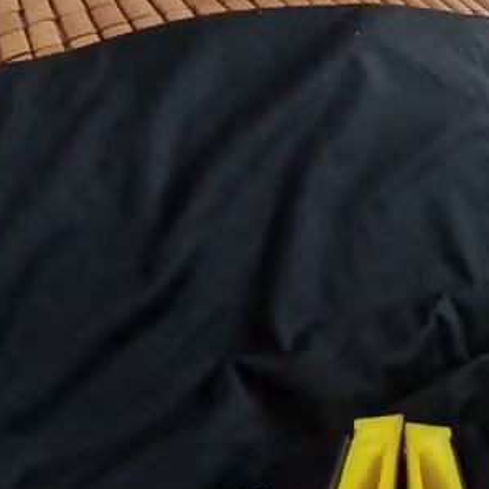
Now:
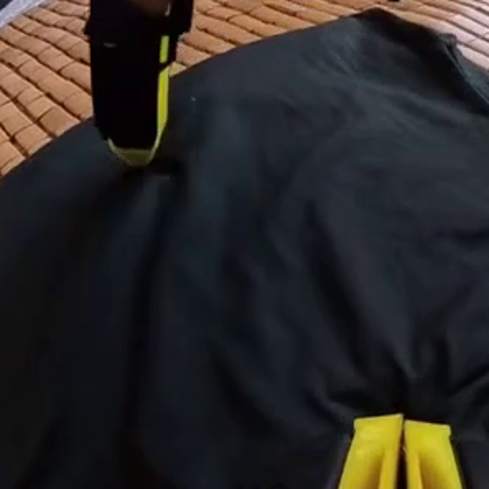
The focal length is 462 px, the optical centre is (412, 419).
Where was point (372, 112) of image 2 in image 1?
out of view
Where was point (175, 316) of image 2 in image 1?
[316, 214]
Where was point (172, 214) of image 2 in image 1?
[322, 128]
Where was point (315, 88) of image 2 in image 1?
[456, 70]
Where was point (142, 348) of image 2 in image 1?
[281, 229]
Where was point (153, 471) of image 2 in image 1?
[276, 335]
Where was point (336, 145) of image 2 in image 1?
[468, 127]
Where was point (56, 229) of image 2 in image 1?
[203, 96]
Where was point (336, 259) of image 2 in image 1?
[456, 219]
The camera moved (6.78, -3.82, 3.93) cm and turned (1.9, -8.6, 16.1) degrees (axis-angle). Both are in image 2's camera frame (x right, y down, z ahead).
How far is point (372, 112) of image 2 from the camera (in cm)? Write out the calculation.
In image 1: out of view, so can't triangulate
Depth by eye: about 25.3 cm
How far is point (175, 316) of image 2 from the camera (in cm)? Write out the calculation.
In image 1: (316, 214)
Lens distortion: too large to triangulate
Depth by eye: about 19.6 cm
